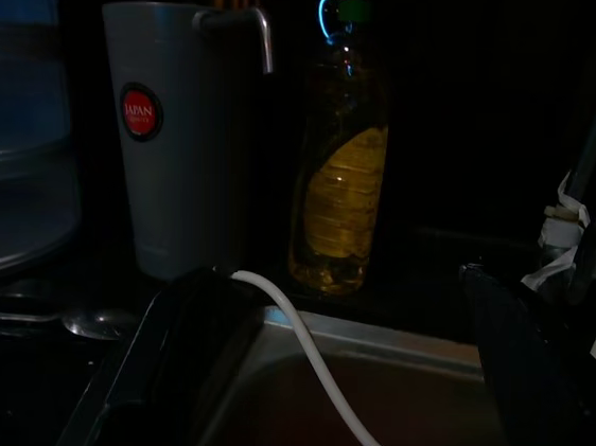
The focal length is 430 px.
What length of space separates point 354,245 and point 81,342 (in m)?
0.245

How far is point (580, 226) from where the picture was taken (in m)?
0.353

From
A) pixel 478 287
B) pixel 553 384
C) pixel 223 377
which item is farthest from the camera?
pixel 223 377

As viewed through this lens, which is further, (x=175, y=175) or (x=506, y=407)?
(x=175, y=175)

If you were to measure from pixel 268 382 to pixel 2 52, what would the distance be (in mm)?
352

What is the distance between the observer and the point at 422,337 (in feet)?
1.270

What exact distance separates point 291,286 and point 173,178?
0.159 metres

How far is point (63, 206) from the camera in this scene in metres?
0.466

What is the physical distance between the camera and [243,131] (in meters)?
0.378

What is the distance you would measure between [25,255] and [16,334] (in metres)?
0.108

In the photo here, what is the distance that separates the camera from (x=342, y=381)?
1.249 feet

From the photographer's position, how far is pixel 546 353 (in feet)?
0.237

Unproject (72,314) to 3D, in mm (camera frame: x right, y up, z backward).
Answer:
(-175, -71, -333)

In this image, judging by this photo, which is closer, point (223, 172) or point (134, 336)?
point (134, 336)

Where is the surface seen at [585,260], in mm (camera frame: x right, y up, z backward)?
(225, -29, -324)

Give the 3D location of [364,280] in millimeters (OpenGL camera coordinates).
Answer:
(67, -57, -426)

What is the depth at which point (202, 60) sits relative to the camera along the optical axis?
331mm

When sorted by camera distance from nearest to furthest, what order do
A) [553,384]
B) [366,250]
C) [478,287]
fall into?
[553,384]
[478,287]
[366,250]

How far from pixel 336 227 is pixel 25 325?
270 millimetres

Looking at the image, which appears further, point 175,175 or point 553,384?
point 175,175

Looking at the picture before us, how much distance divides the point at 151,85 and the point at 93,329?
0.642 ft

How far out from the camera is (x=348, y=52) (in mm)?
356

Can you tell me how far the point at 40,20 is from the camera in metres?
0.386
